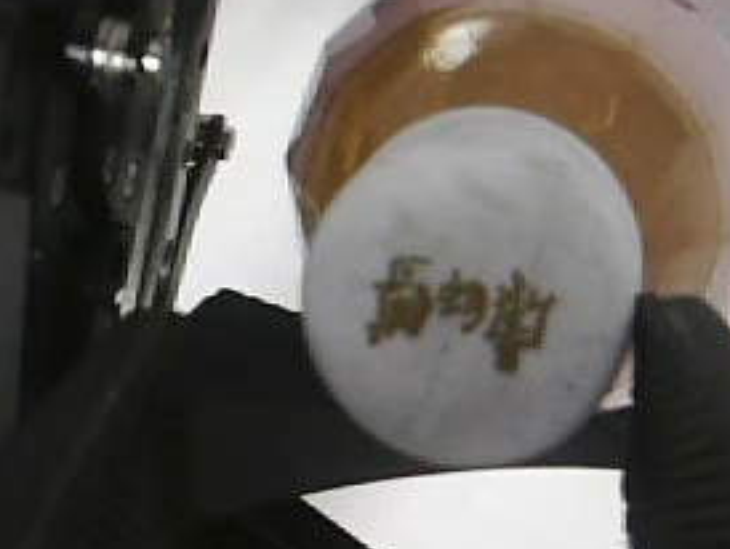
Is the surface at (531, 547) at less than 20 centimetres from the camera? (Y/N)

N

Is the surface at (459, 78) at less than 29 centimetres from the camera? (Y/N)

Y

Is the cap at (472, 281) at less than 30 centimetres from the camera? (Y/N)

Y

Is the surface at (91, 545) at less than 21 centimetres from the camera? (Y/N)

Y

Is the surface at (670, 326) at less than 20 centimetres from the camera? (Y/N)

Y

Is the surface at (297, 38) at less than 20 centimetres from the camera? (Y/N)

N

